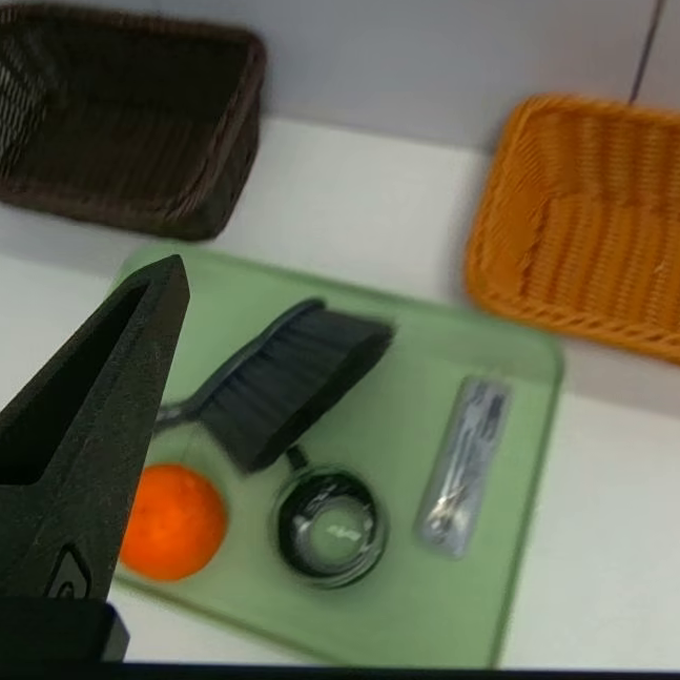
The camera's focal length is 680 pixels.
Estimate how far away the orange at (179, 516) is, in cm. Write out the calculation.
Actual span ≈ 6.9 cm
Edges: (161, 580), (192, 470)
Span in the image = sqrt((192 - 161)^2 + (580 - 470)^2) = 114 px
Depth = focal length * actual span / span in the image = 680 * 6.9 / 114 = 41.2 cm
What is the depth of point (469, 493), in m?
0.471
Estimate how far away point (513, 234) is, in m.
0.527
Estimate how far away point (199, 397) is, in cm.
49.8
